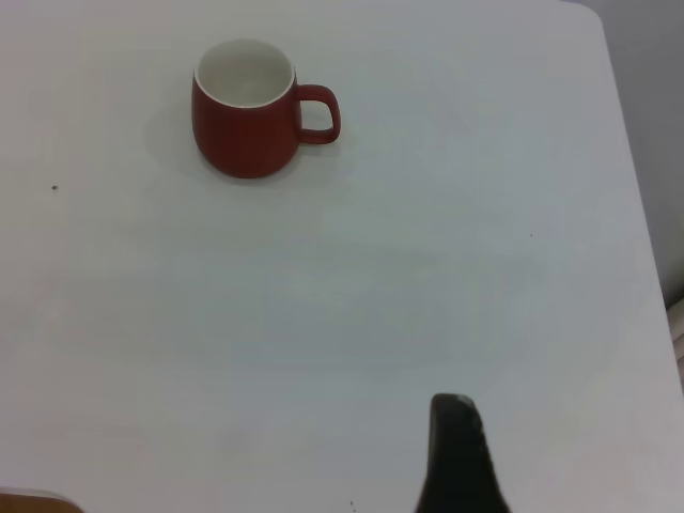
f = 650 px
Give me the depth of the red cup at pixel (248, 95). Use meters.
0.584 meters
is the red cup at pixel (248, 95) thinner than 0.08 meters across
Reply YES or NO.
NO
